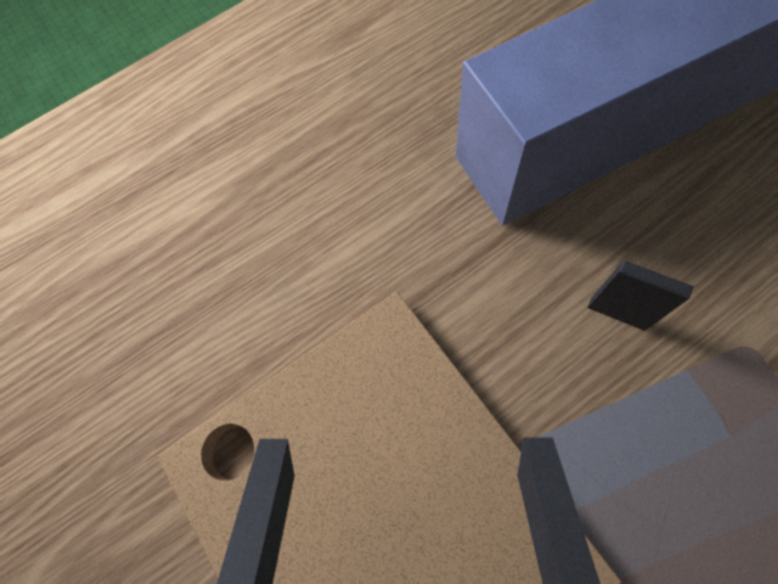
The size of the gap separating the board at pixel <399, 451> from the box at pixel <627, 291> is 79 mm.
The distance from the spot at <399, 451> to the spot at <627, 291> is 132 mm.
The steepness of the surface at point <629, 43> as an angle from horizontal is 0°.
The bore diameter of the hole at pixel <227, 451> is 27 mm.
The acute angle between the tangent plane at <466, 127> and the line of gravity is 0°.
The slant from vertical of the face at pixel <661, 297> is 0°.
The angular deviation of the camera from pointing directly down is 21°.
